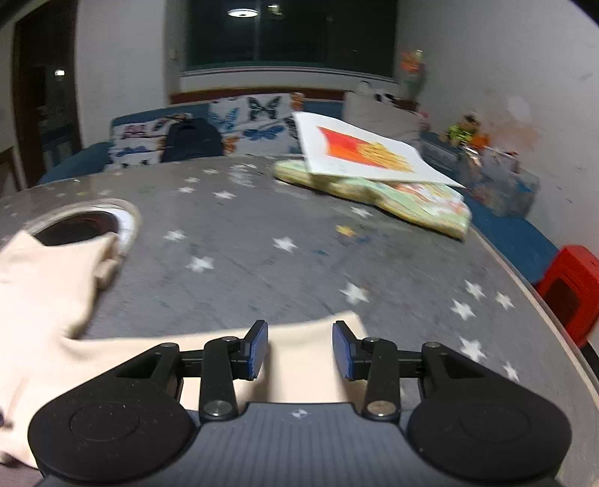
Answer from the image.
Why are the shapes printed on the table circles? The shapes printed on the table are stars, not circles.
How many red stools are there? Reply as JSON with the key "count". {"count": 1}
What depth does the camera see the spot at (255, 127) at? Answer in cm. The range from the camera to the spot at (255, 127) is 170.4cm.
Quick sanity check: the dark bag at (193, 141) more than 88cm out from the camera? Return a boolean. true
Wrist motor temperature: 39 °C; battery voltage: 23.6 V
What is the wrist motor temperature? The wrist motor temperature is 39 °C.
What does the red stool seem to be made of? The red stool seems to be made of plastic.
